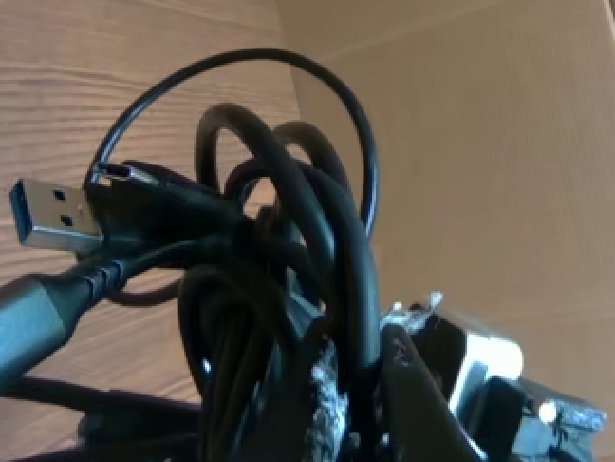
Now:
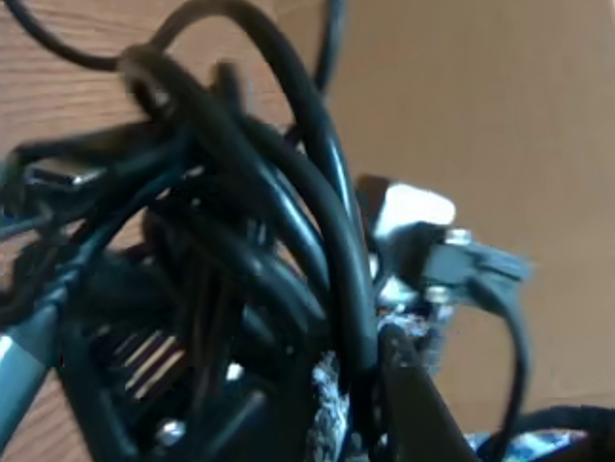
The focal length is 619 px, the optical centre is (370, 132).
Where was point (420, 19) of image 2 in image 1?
[432, 78]
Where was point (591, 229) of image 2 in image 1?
[602, 287]
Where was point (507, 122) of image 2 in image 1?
[518, 179]
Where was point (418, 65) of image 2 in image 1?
[430, 122]
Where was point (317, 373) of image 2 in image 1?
on the gripper
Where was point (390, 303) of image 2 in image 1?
hidden
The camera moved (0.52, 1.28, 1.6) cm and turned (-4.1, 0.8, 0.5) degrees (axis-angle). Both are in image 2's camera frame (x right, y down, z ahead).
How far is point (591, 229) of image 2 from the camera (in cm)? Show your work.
Same point in image 1: (602, 287)
Lens distortion: small
Without the rotation = (602, 287) rotated by (4.1, -0.8, -0.5) degrees = (590, 238)
Parallax in y = 238 - 229 = 9 px, too small to triangulate
Depth: about 70.6 cm
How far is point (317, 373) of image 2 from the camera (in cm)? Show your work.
Same point in image 1: it moves with the camera, so can't triangulate
Depth: about 7.4 cm
